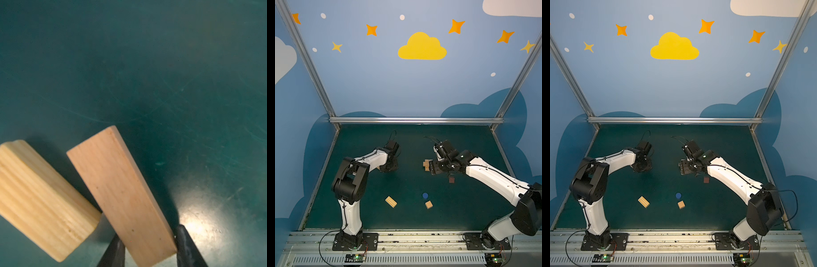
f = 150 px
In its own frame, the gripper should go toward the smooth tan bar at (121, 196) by 0.014 m to the left and 0.031 m up.
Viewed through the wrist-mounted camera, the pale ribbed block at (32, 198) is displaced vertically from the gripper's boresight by 0.032 m up.
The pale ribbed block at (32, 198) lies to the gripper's left.
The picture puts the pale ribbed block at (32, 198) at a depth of 0.076 m.
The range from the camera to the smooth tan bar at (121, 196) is 0.078 m.
